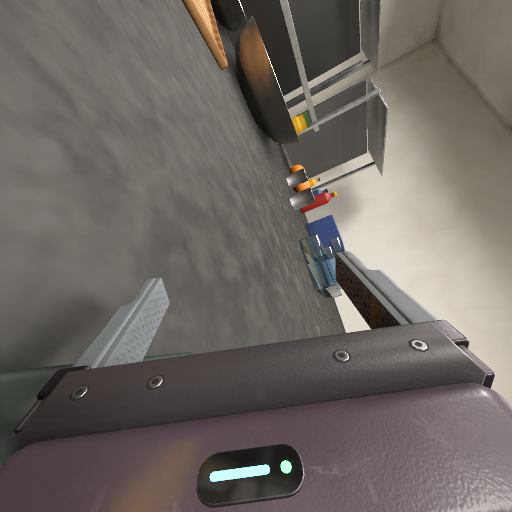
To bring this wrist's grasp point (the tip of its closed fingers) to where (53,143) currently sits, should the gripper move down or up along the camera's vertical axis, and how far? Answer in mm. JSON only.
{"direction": "up", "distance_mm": 91}

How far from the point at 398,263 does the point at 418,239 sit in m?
0.32

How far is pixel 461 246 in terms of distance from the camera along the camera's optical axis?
245.3 centimetres

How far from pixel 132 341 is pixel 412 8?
4.31m

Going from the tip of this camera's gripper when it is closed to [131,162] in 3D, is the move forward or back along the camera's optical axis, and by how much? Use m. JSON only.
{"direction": "forward", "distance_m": 0.076}

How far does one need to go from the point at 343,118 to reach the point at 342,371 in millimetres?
2650

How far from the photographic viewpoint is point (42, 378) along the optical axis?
0.368 ft

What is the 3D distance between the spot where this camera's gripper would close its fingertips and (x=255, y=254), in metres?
0.33

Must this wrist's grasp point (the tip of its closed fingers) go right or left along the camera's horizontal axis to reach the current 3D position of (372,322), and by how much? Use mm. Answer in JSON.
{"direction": "right", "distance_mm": 58}

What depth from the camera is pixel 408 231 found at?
2678 mm

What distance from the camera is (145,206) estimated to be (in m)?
0.23

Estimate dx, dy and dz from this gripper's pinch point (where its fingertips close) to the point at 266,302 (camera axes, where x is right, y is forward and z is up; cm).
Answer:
(2.3, 29.2, -7.0)

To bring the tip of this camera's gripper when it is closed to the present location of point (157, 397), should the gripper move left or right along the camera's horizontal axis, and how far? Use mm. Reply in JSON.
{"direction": "left", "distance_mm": 21}

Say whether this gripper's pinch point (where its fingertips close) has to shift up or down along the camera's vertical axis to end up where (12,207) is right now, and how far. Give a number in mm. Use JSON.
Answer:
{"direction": "up", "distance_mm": 40}

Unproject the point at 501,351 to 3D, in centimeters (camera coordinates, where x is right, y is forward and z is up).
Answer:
(209.4, 213.5, -81.5)

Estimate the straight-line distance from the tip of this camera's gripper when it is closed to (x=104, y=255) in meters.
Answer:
0.10

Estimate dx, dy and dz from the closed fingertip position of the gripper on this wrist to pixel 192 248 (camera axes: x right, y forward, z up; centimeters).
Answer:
(-6.9, 12.3, 2.3)

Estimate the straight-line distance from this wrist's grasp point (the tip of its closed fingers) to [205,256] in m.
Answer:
0.16

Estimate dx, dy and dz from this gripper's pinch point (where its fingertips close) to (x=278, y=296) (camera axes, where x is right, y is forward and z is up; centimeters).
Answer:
(5.2, 37.7, -7.3)

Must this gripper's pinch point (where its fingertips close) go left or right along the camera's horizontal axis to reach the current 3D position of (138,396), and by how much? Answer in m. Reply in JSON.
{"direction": "left", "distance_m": 0.026}
